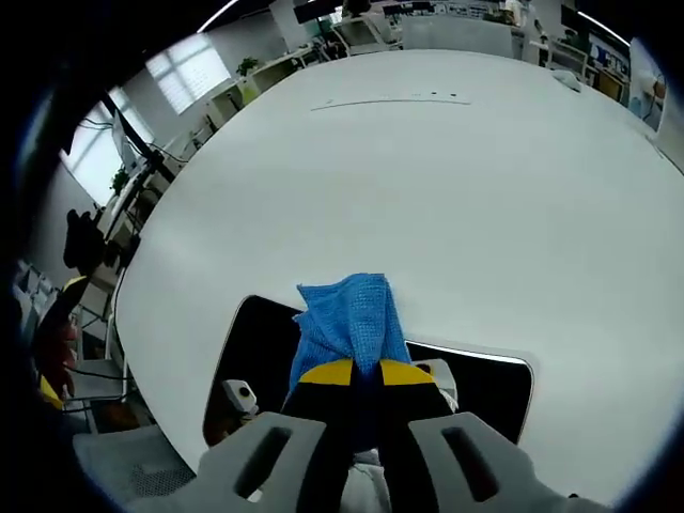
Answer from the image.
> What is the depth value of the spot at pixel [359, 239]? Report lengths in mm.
around 181 millimeters
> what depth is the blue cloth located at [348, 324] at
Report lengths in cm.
around 10.7 centimeters
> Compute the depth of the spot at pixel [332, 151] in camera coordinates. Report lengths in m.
around 0.258 meters
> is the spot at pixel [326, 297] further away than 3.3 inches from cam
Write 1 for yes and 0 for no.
1
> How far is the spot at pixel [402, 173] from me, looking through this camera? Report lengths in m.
around 0.206 meters
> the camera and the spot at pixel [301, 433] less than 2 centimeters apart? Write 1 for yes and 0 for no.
0
